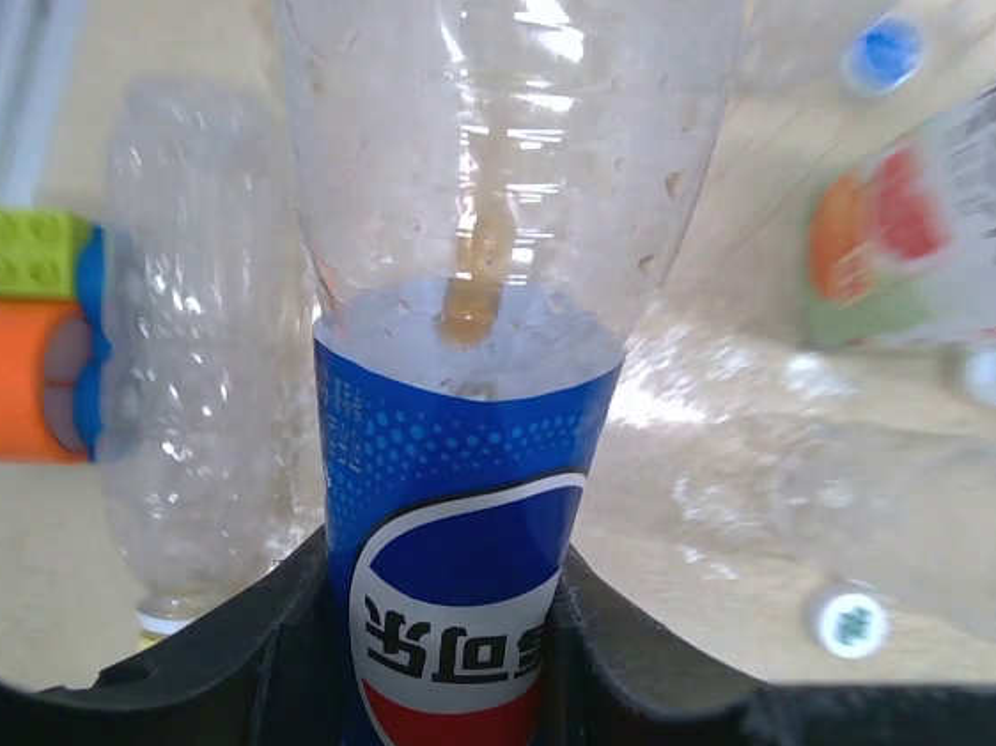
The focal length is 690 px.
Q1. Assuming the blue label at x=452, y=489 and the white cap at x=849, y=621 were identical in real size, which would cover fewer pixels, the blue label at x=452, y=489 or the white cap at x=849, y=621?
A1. The white cap

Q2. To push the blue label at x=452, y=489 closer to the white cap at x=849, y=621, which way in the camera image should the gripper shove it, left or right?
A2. Right

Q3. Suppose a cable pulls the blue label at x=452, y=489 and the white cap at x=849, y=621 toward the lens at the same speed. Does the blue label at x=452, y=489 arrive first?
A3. Yes

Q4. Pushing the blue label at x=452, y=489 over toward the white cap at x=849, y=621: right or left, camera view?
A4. Right

